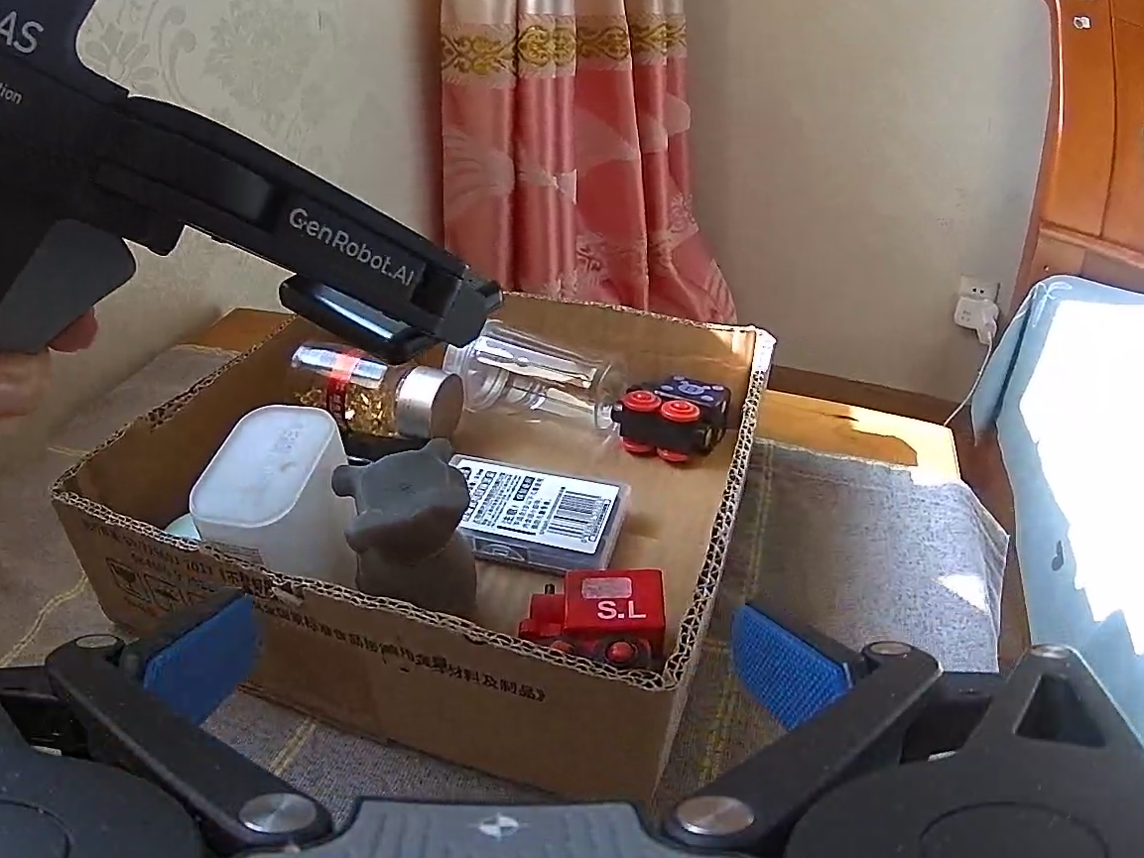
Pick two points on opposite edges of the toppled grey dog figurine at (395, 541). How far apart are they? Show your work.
Actual size ≈ 3.5 cm
Edges: (355, 552), (456, 526)
Size in the image = sqrt((456 - 355)^2 + (552 - 526)^2) = 104 px
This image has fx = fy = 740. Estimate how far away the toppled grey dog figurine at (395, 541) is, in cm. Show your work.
Depth = focal length * actual size / size in the image = 740 * 3.5 / 104 = 24.9 cm
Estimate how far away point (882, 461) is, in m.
0.40
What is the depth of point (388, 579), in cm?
24.9
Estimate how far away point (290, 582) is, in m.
0.22
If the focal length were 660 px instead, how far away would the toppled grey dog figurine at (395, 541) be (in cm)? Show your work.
Depth = focal length * actual size / size in the image = 660 * 3.5 / 104 = 22.2 cm
